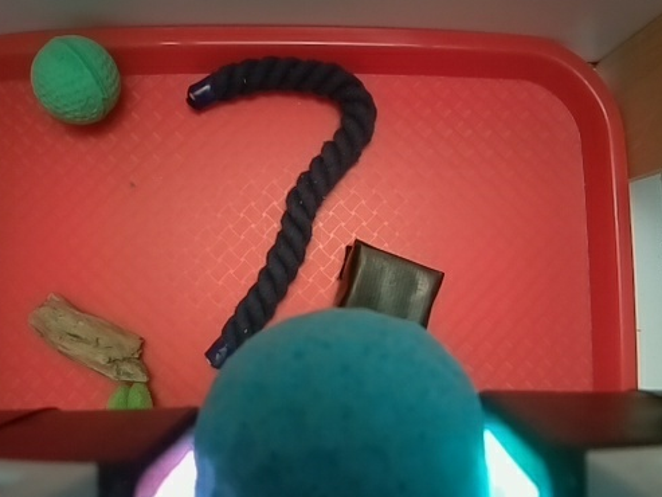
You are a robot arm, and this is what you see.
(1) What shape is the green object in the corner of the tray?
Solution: Round, like a ball
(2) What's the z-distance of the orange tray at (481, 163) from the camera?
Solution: I'd say 24.1 cm.
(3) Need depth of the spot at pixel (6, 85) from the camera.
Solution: About 21.6 cm from the camera.
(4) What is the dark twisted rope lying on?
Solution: On the red tray
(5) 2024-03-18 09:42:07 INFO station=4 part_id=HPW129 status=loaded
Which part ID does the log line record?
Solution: The log line records part ID HPW129.
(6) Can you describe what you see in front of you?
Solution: I'm looking down at a red tray with a textured surface, holding a green ball, a dark twisted rope, a dark boxy object and a brown piece that looks like wood or bark. A large, blurry teal object is close to me between my gripper's fingers, and it hides part of the tray. A small bright green item is partly visible near the brown piece.
